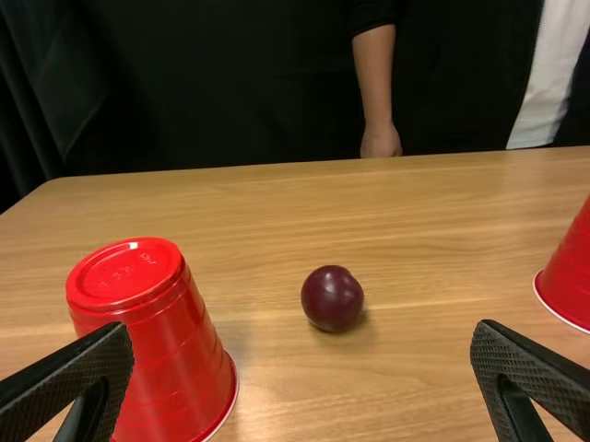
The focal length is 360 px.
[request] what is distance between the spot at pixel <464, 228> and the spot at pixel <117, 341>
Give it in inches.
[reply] 16.4 inches
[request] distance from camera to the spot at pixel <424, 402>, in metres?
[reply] 0.240 metres
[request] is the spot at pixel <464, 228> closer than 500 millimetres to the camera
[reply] yes
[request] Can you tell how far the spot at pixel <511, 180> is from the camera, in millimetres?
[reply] 526 millimetres
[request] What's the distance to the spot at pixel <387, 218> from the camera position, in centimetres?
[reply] 44.8 centimetres
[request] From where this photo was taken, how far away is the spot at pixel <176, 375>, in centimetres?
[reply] 20.3 centimetres
